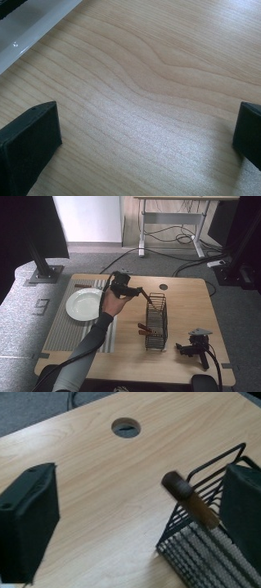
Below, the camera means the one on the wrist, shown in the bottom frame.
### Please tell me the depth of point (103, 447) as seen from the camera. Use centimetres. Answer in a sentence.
The distance between the lens and point (103, 447) is 39.0 centimetres.

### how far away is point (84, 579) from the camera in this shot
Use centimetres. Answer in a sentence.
The camera sees point (84, 579) at a depth of 28.0 centimetres.

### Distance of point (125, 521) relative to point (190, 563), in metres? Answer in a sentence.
Taking depth into account, point (190, 563) and point (125, 521) are 0.092 metres apart.

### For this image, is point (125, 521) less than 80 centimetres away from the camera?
Yes

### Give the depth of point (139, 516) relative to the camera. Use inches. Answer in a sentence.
Point (139, 516) sits 12.9 inches from the camera.

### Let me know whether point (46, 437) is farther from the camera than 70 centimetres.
No

